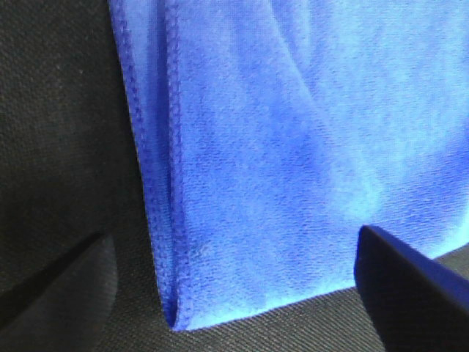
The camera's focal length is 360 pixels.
the 3d offset from hand to the towel at (295, 122) in hand frame
1. 28 mm right, 32 mm down, 51 mm forward
2. 28 mm left, 32 mm up, 51 mm forward
3. 28 mm right, 32 mm up, 51 mm forward
4. 28 mm left, 32 mm down, 51 mm forward
3
